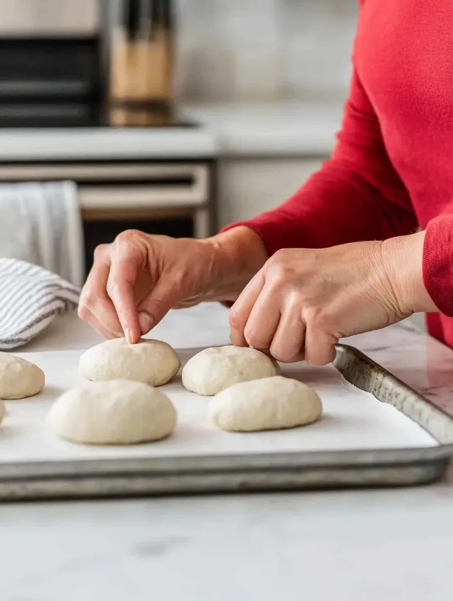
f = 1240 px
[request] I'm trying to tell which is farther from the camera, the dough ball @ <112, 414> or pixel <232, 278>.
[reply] pixel <232, 278>
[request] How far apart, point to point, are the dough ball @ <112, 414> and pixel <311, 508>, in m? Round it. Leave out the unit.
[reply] 0.17
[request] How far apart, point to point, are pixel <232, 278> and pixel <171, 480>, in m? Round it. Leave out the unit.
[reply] 0.44
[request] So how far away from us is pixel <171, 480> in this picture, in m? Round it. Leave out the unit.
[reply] 0.86
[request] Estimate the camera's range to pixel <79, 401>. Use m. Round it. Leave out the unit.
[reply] 0.94
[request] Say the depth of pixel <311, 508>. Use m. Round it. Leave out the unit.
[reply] 0.85
